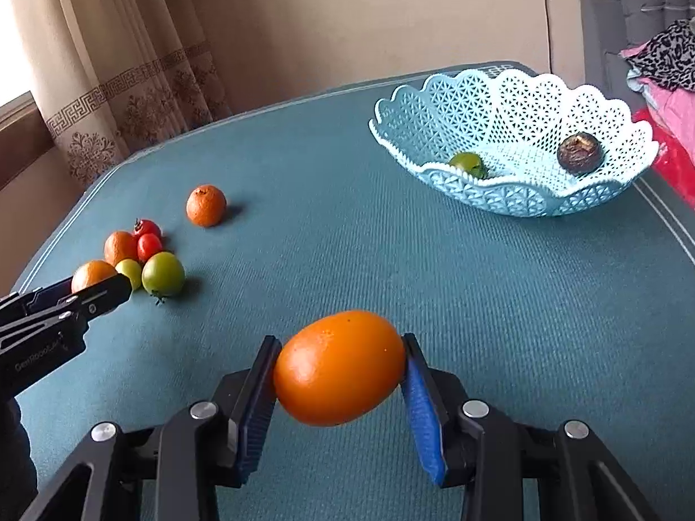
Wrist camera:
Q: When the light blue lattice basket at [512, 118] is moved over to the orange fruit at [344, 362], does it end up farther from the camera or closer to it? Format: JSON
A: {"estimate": "closer"}
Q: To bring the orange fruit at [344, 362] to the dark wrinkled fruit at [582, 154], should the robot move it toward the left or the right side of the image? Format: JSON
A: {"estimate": "right"}
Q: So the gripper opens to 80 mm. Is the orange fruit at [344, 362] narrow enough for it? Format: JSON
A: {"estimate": true}
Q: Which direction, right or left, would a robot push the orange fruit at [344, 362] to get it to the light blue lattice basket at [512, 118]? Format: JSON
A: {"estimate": "right"}
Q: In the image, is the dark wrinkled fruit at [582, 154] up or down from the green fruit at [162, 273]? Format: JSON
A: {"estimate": "up"}
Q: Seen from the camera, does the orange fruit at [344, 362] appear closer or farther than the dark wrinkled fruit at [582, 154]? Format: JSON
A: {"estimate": "closer"}
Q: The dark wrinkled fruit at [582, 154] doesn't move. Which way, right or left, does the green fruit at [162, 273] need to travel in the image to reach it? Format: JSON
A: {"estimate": "right"}
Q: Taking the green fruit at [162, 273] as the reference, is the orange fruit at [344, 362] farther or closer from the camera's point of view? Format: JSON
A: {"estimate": "closer"}
